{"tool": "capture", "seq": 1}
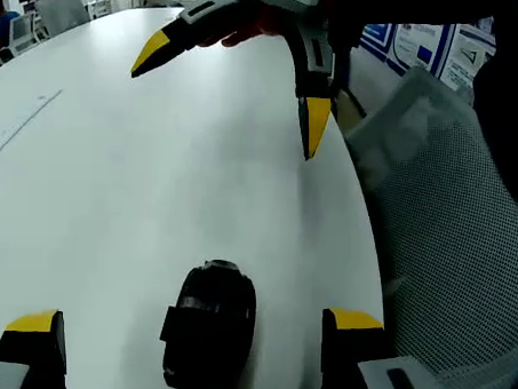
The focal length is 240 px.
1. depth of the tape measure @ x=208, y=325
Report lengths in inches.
Looks like 4 inches.
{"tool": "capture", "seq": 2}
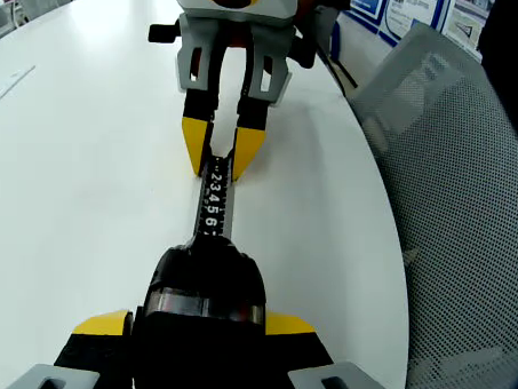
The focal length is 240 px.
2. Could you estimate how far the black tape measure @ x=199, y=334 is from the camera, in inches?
Roughly 3 inches from the viewpoint.
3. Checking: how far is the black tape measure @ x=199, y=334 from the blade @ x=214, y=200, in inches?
I get 5 inches.
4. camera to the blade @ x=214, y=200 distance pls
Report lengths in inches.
Its depth is about 7 inches.
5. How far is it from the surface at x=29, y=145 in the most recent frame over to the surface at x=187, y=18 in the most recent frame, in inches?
Around 8 inches.
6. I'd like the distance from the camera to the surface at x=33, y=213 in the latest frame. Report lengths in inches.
I'd estimate 5 inches.
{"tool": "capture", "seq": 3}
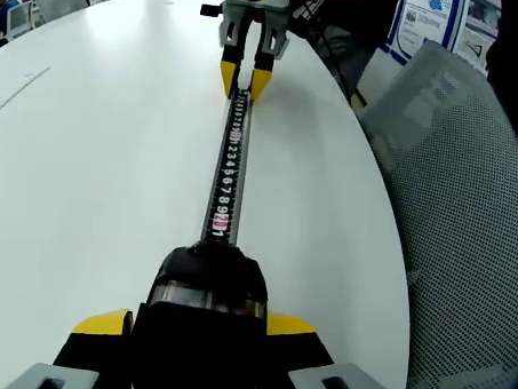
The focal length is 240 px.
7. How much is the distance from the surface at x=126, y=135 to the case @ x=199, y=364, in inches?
I'd say 9 inches.
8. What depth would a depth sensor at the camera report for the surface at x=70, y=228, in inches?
Somewhere near 6 inches.
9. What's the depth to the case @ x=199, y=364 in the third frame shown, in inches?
Estimated at 2 inches.
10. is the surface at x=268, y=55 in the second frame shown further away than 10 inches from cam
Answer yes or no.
no
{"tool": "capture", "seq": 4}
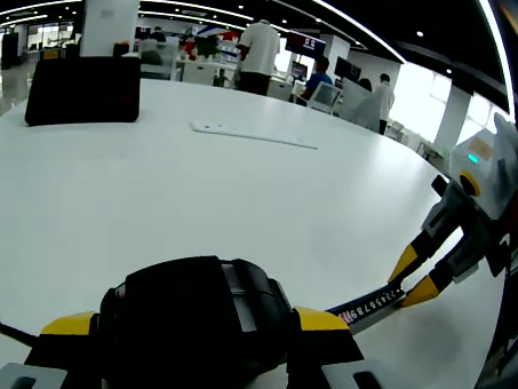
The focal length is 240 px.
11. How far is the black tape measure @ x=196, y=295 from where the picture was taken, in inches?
The depth is 3 inches.
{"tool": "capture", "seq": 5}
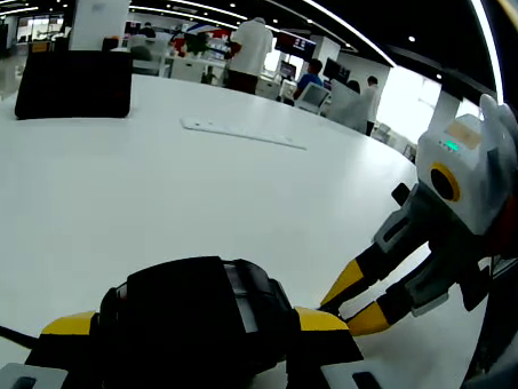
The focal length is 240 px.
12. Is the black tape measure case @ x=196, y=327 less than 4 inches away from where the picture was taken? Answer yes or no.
yes
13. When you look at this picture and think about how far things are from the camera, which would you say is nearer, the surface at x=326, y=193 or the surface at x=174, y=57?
I'd say the surface at x=326, y=193.
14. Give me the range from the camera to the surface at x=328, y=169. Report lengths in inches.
The depth is 20 inches.
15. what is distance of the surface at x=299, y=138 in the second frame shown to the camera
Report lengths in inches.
Its depth is about 10 inches.
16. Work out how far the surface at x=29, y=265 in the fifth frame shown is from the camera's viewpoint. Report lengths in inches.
About 4 inches.
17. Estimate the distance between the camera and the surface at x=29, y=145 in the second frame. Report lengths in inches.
The depth is 7 inches.
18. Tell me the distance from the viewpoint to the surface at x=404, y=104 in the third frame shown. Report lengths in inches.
About 12 inches from the camera.
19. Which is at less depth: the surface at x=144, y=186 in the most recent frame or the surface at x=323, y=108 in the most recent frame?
The surface at x=144, y=186 in the most recent frame.
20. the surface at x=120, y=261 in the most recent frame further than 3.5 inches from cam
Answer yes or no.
yes
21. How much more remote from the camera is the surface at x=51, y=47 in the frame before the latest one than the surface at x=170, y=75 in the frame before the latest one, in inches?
Approximately 35 inches.
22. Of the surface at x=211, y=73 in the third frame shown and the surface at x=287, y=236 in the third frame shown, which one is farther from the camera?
The surface at x=211, y=73 in the third frame shown is more distant.
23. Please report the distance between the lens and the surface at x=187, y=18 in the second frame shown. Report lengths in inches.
Close to 6 inches.
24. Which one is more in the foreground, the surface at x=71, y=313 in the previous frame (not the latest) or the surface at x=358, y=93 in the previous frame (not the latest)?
The surface at x=71, y=313 in the previous frame (not the latest), by the look of it.
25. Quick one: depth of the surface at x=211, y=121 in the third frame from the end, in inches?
10 inches, roughly.
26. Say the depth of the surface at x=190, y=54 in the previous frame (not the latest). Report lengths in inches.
Somewhere near 116 inches.
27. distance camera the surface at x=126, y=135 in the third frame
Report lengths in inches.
It's about 9 inches away.
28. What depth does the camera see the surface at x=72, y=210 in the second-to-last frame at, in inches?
Estimated at 7 inches.
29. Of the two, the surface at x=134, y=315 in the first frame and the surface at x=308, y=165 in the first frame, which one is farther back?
The surface at x=308, y=165 in the first frame is farther.
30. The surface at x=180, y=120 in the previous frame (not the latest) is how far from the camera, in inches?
Depth: 18 inches.
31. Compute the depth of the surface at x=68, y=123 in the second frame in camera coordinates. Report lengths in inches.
It's roughly 8 inches from the lens.
